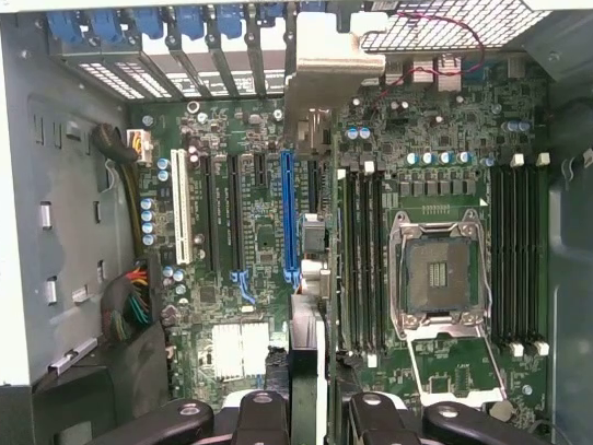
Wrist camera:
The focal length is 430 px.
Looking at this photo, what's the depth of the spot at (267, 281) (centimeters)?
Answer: 33.8 centimeters
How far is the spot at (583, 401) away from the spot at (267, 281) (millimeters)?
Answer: 249 millimeters
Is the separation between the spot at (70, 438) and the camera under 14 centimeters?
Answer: no
